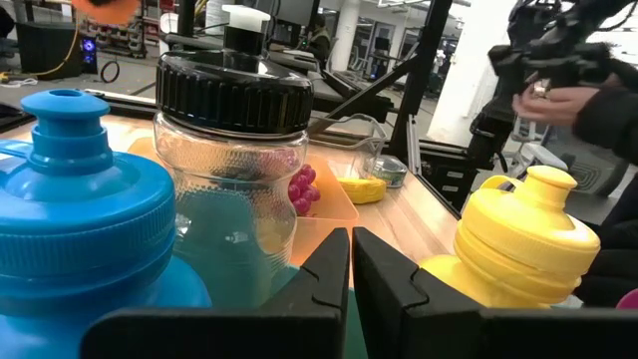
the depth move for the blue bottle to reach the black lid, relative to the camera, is farther
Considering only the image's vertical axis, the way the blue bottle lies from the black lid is down.
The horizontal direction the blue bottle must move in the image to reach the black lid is right.
